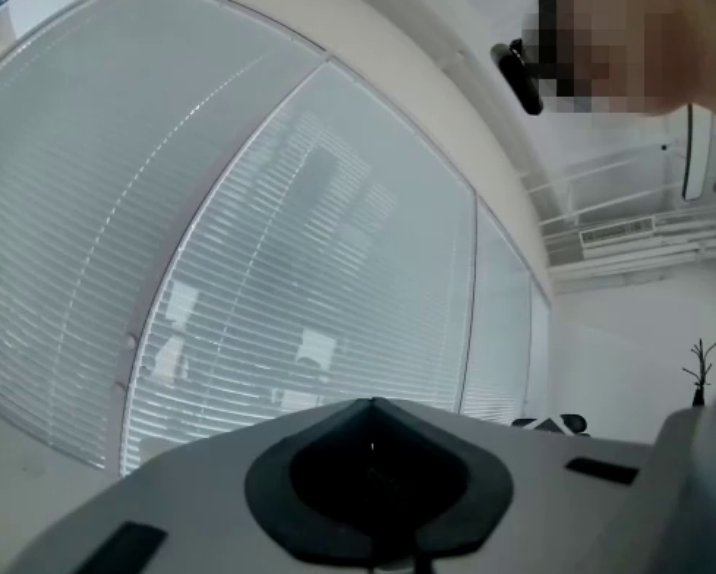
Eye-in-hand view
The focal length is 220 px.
<question>For the point at (256, 183) and the point at (202, 328), whose distance to the camera is larger?
A) the point at (202, 328)
B) the point at (256, 183)</question>
<answer>B) the point at (256, 183)</answer>
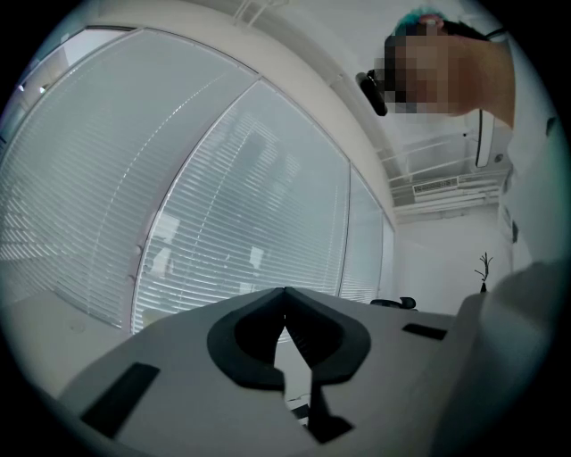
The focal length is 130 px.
<question>For the point at (401, 226) and the point at (256, 110), whose distance to the camera is larger?
A) the point at (401, 226)
B) the point at (256, 110)</question>
<answer>A) the point at (401, 226)</answer>
